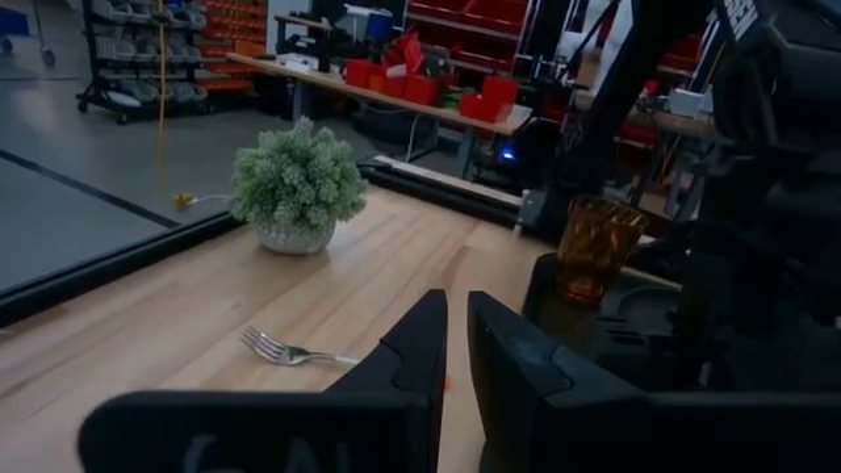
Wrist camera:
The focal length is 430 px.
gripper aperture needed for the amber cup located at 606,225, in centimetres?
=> 7.4cm
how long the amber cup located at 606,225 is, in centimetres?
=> 13.1cm
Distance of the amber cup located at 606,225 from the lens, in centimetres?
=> 47.6cm
